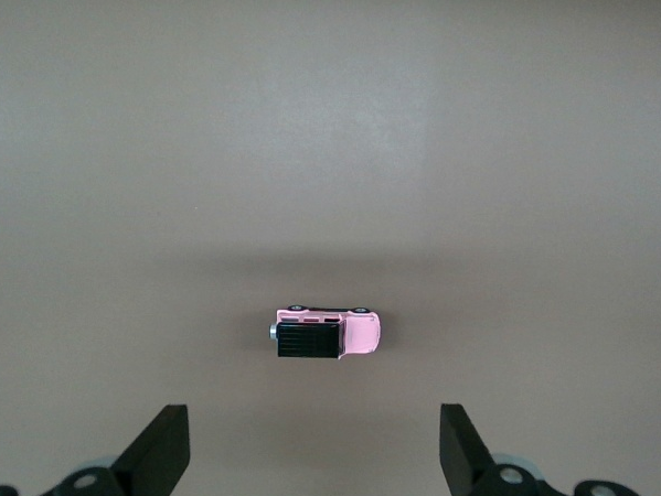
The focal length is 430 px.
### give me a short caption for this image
Toy car between gripper fingers

### What's farther from the viewpoint: the spot at x=309, y=481 or the jeep at x=328, y=332?
The spot at x=309, y=481.

### I'd like the distance from the camera to the spot at x=502, y=67. Use m. A rough figure will do.
0.49 m.

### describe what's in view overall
A small pink toy vehicle with a black roof lies on a plain grayish surface. Two black gripper fingers come in from the bottom left and bottom right corners. Nothing else is on the surface.

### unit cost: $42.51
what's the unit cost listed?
The unit cost is $42.51.

### Depth to the spot at x=50, y=386, please. Use m. A rough figure will do.
0.56 m.

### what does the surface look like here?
It's a plain, smooth grayish-beige surface.

### Depth to the spot at x=525, y=195, please. Use m. A rough figure will do.
0.51 m.

